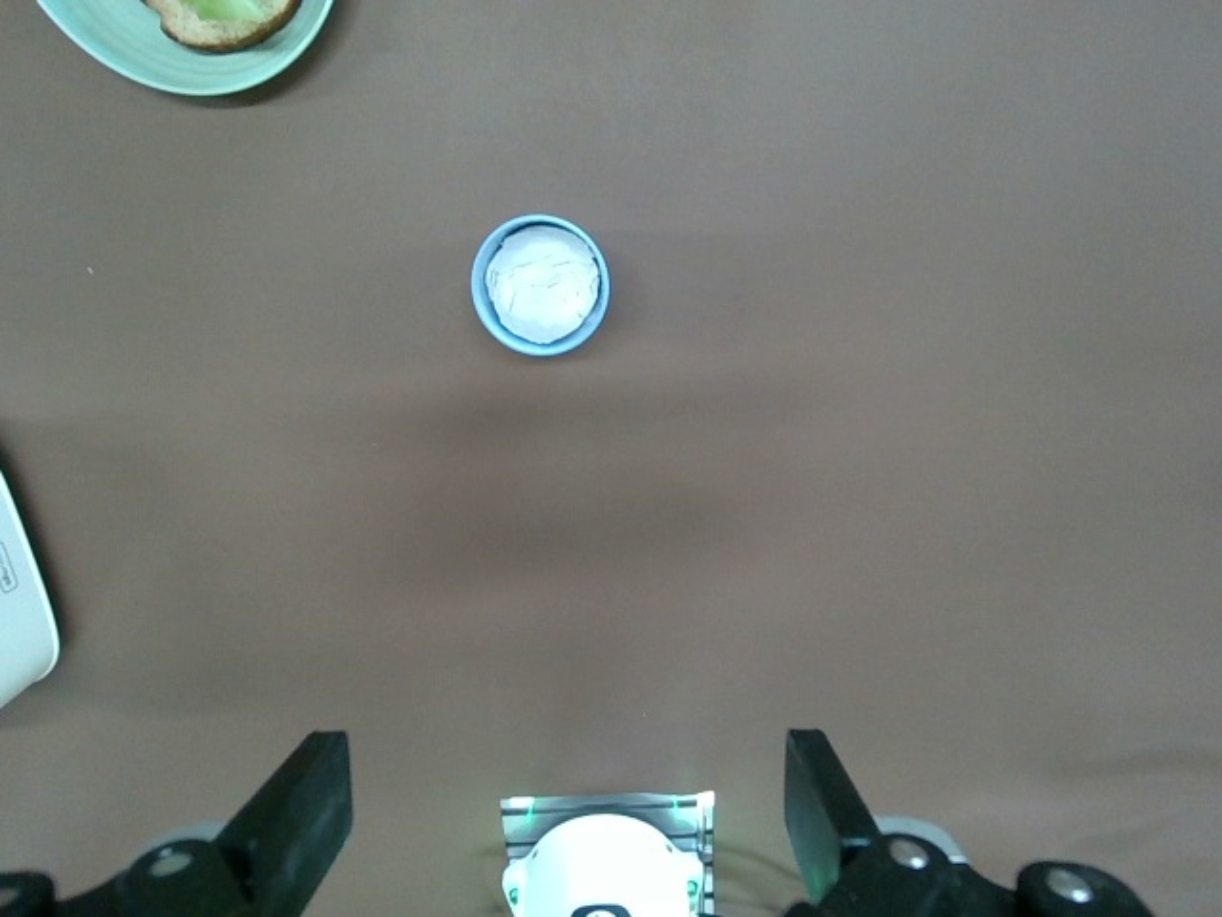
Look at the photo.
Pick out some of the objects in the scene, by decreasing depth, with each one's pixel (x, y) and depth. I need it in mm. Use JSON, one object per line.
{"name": "white plastic device", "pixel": [29, 637], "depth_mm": 567}
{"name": "light green plate", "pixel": [126, 37], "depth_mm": 454}
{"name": "small blue bowl", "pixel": [482, 304], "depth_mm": 433}

